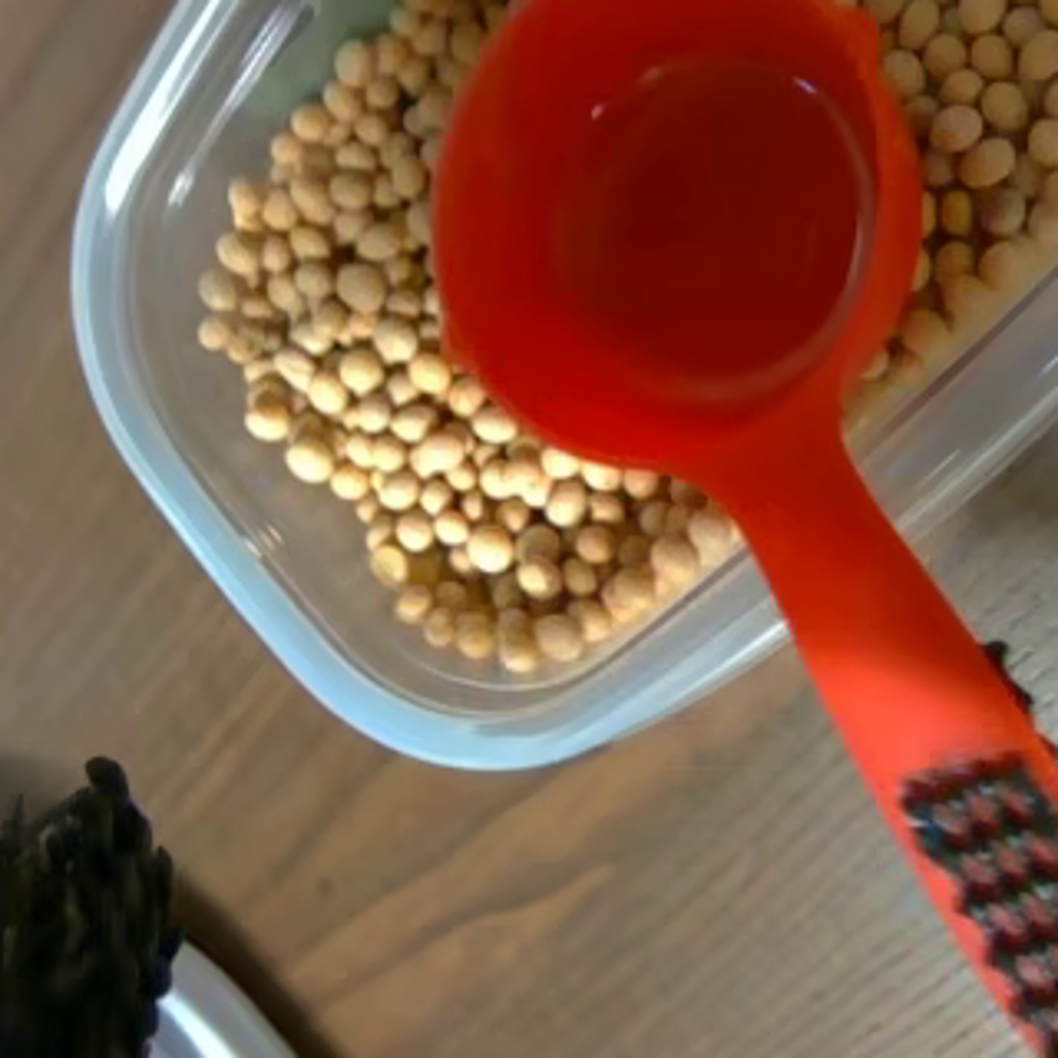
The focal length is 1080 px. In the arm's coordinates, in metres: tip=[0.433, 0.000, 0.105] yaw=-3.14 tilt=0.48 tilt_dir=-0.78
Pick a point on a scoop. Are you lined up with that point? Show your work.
Scoop: pixel (676, 219)
Going straight down, the gripper lands at: (868, 587)
Gap right in the image ≈ -0.020 m
Gap up in the image ≈ 0.063 m
Image right, in the arm's axes = (cos(yaw), sin(yaw)) = (cos(-3.14), sin(-3.14)) = (-1.000, -0.002)
Image up, in the arm's axes = (-sin(yaw), cos(yaw)) = (0.002, -1.000)
Move = gap right * image right + gap up * image up = -0.020 * (-1.000, -0.002) + 0.063 * (0.002, -1.000) = (0.020, -0.063) m
New position = tip + move = (0.433, 0.000) + (0.020, -0.063) = (0.453, -0.063) m
Length of the move = sqrt(0.020^2 + (-0.063)^2) = 0.066 m
Lined up (within 0.02 m)? 0.066 >= 0.02, so no
